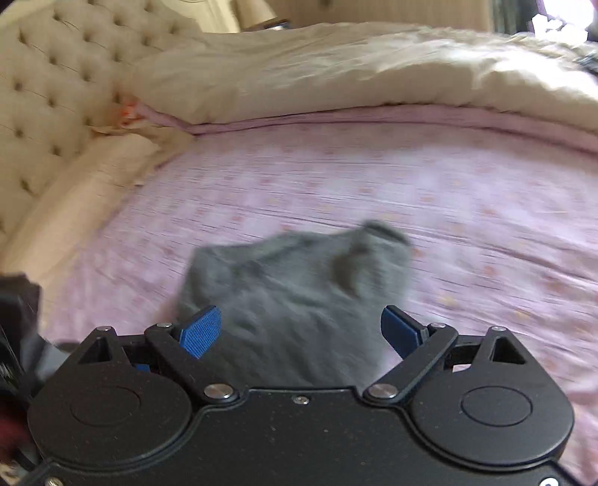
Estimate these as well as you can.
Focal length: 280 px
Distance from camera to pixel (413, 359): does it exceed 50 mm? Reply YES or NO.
YES
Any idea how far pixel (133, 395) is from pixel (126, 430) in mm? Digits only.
12
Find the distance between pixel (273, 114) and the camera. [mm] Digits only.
536
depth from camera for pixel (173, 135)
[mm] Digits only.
654
